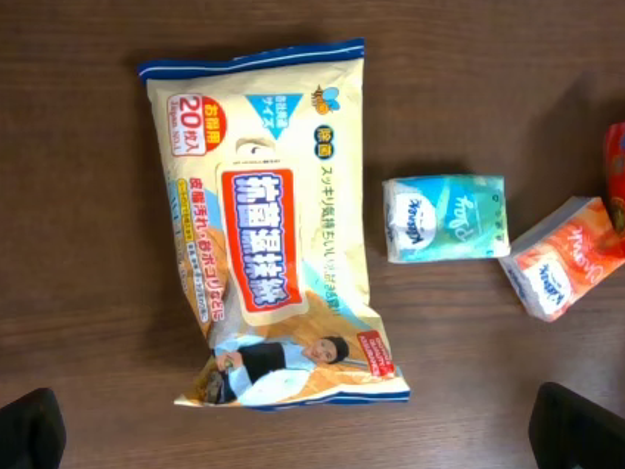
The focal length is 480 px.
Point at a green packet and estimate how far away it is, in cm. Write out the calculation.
Position in the image: (444, 208)
Opposite edges: (386, 221), (504, 214)
Span in the image = √((504 − 386)² + (221 − 214)²) = 118 px
Physical span ≈ 7.6 cm
Depth = focal length × physical span / span in the image = 480 × 7.6 / 118 = 30.9 cm
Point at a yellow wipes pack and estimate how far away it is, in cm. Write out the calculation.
Position in the image: (258, 112)
Opposite edges: (254, 54), (293, 404)
Span in the image = √((293 − 254)² + (404 − 54)²) = 352 px
Physical span ≈ 20.7 cm
Depth = focal length × physical span / span in the image = 480 × 20.7 / 352 = 28.2 cm
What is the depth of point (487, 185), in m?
0.305
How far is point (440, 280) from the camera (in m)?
0.327
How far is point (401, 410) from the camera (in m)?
0.321
